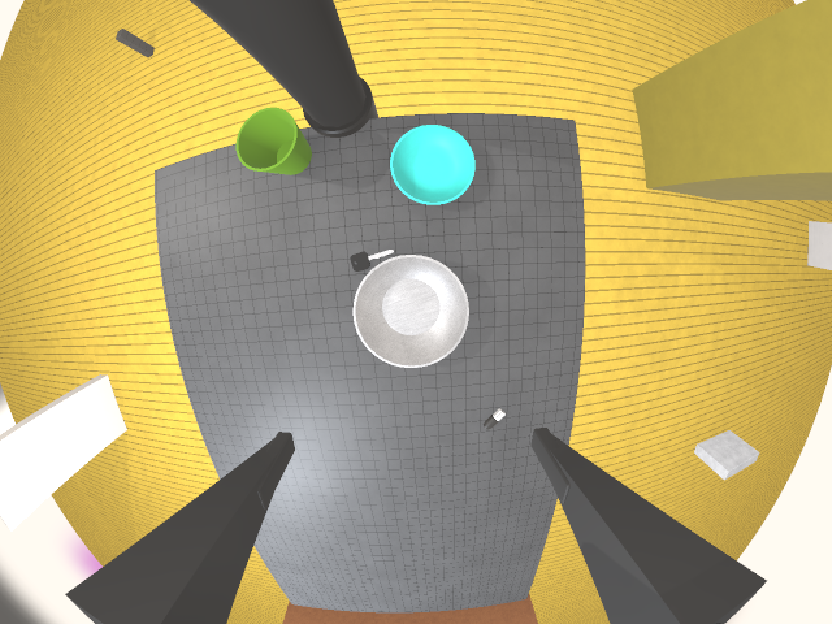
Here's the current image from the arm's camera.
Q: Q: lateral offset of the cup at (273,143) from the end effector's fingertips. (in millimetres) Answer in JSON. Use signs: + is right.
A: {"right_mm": -173}
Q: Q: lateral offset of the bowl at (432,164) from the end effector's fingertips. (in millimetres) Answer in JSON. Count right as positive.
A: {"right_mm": 27}
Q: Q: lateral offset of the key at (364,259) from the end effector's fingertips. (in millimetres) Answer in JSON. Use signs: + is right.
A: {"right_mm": -57}
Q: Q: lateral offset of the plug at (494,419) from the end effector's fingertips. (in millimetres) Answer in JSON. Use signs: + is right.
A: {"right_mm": 119}
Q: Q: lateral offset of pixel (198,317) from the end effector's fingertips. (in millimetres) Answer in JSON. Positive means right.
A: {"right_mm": -321}
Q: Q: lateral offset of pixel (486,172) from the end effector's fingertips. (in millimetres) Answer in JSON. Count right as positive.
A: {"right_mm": 96}
